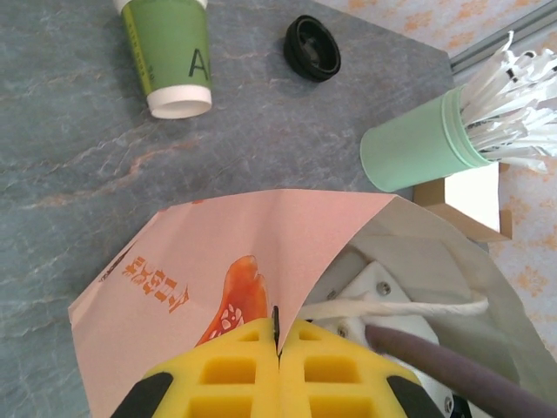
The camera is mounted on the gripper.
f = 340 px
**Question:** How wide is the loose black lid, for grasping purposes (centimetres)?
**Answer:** 8.7

